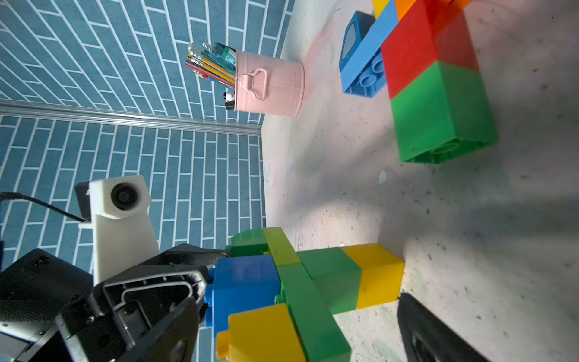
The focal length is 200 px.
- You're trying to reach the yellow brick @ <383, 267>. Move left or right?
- right
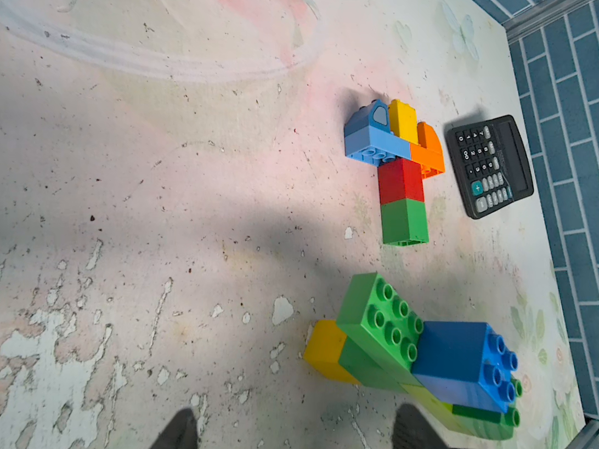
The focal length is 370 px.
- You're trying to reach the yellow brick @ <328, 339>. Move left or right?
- right
